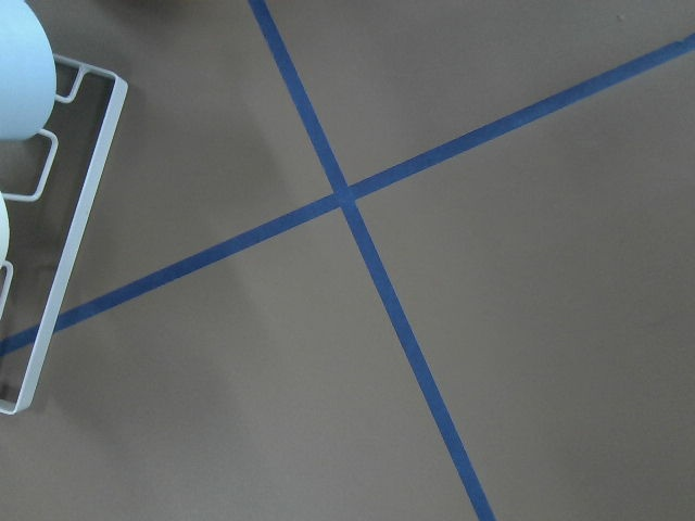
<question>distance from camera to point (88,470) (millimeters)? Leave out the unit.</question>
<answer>330</answer>
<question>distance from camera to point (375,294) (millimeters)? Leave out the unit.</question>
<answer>324</answer>
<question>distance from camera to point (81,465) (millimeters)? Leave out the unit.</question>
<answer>330</answer>
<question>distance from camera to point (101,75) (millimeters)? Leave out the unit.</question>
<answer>326</answer>
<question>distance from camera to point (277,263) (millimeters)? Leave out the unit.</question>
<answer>326</answer>
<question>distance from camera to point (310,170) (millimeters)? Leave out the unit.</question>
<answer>326</answer>
